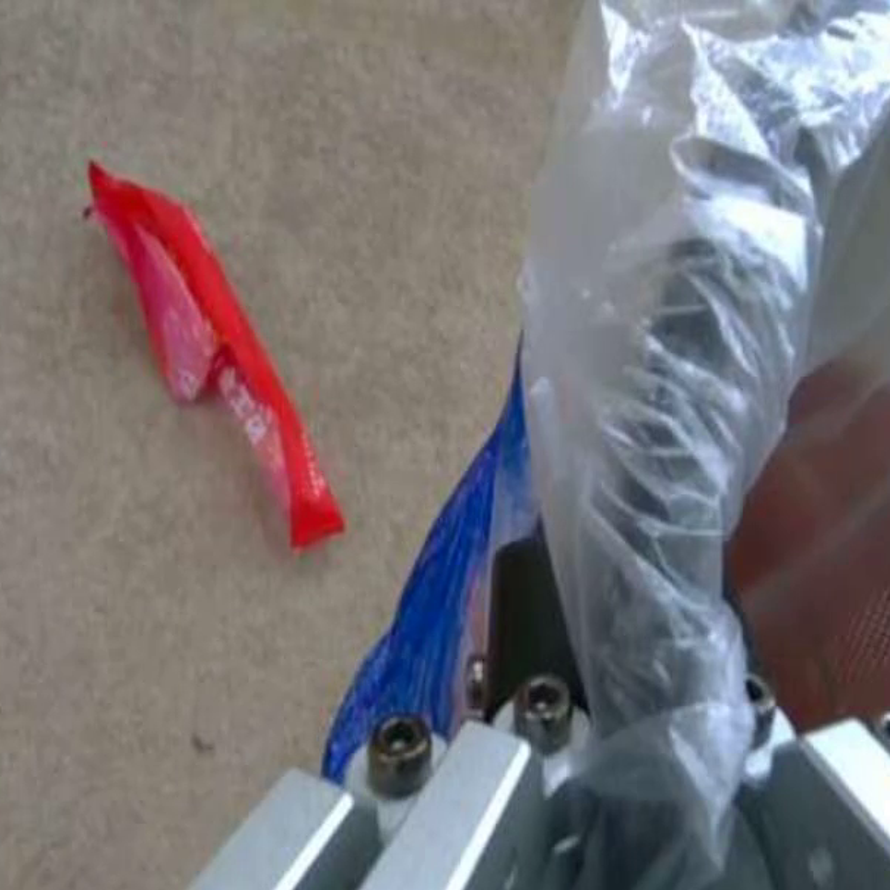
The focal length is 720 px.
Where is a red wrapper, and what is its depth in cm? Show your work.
Pixel: (205, 343)
Opposite edges: (164, 373), (251, 328)
Size in pixels = √((251 − 164)² + (373 − 328)²) = 98 px
Physical size ≈ 6.1 cm
Depth = focal length × physical size ÷ size in pixels = 720 × 6.1 ÷ 98 = 44.8 cm
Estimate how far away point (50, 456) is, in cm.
41.6
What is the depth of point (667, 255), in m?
0.092
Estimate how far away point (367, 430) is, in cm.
50.9
